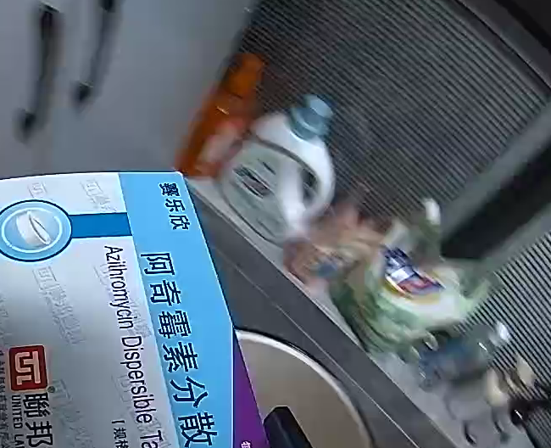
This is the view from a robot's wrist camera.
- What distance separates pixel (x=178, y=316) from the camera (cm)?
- About 12.0 cm from the camera.
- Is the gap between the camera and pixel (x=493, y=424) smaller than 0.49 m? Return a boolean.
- False
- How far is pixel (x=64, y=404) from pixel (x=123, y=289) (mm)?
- ~32 mm
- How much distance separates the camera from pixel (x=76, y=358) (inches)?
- The depth is 4.1 in.
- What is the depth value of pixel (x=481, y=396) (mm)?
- Pixel (x=481, y=396) sits about 832 mm away.
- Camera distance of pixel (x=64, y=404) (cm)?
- The camera is 9.6 cm from pixel (x=64, y=404).
